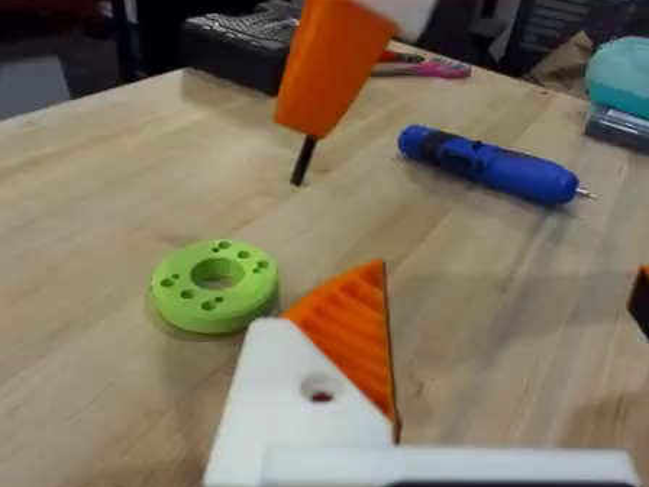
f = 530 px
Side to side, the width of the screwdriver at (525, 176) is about 4.2 centimetres.
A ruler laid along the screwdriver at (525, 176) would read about 23.4 centimetres.
